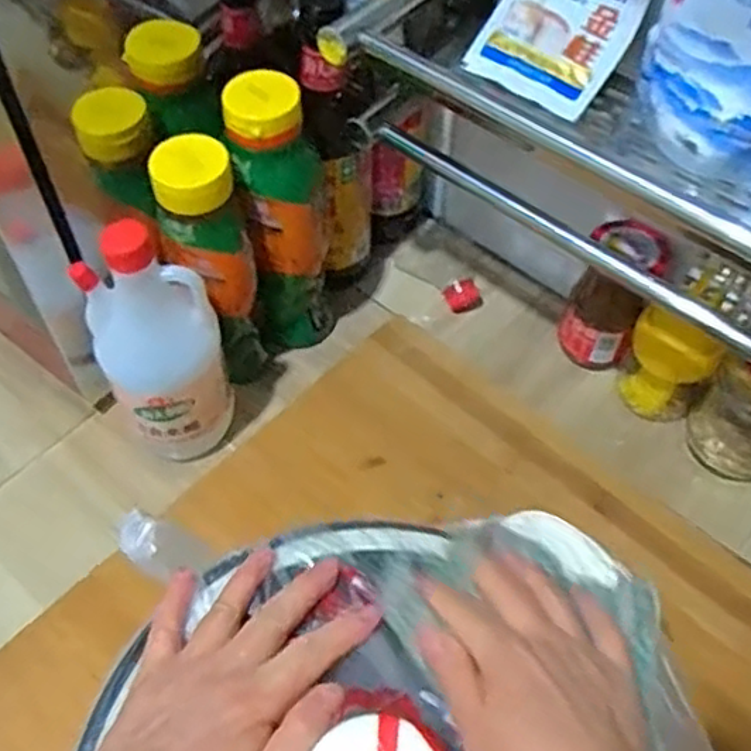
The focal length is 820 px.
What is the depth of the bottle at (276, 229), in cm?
62.3
